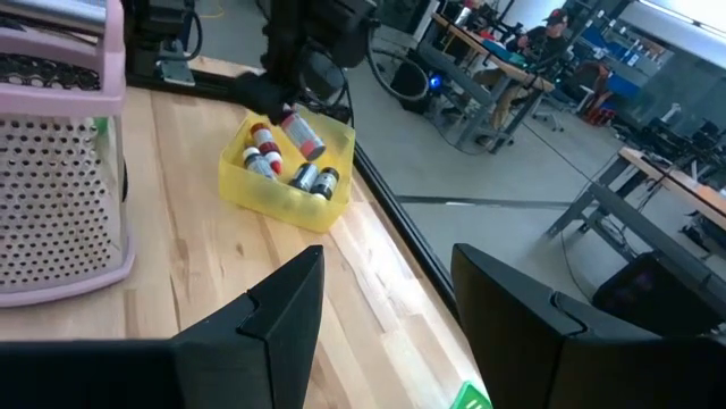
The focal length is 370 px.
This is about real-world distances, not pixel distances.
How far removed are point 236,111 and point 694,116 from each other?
552.1 cm

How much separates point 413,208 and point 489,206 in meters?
0.830

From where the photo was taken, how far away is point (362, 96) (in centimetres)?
349.8

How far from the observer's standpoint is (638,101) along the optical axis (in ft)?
15.489

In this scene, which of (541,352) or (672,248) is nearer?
(541,352)

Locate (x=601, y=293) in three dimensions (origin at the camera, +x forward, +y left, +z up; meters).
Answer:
(2.365, -1.556, -0.593)

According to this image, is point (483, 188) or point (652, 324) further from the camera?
point (483, 188)

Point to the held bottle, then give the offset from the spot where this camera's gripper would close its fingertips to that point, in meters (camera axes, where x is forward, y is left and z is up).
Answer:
(302, 134), offset (0.442, 0.097, 0.118)

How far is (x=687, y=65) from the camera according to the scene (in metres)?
4.329

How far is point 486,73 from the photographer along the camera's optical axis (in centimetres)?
349.3

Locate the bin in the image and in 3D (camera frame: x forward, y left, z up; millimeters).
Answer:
(284, 170), at (619, 127, 51)

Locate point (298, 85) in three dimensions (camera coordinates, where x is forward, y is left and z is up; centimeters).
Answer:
(48.0, 8.0, 15.0)

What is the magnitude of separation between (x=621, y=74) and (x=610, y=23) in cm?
68.5

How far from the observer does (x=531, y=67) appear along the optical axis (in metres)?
3.285

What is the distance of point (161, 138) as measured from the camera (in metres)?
0.563

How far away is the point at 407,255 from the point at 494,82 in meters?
3.333

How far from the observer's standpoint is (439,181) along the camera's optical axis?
2.839 meters

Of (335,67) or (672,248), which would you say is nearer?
(335,67)

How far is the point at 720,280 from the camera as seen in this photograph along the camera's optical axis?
200.7 cm
